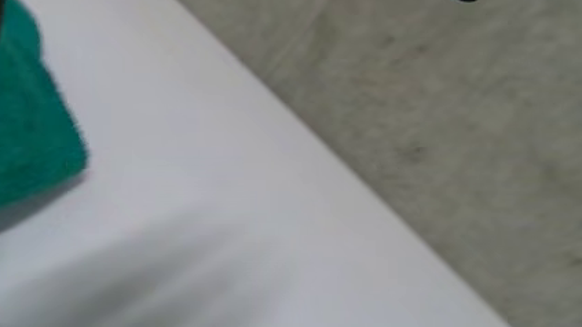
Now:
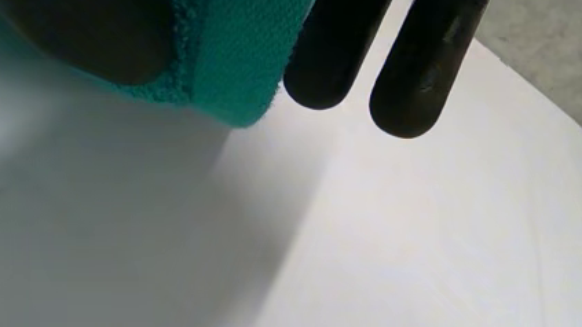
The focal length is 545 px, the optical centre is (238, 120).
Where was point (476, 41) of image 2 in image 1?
out of view
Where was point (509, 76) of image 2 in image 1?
out of view
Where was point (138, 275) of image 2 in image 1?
out of view
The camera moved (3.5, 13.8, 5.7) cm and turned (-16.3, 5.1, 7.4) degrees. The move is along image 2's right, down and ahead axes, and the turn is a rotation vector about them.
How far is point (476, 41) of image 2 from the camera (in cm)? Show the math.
Match in image 1: out of view, so can't triangulate
Depth ≈ 61.2 cm
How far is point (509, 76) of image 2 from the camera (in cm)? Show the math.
Match in image 1: out of view, so can't triangulate
Depth ≈ 58.0 cm
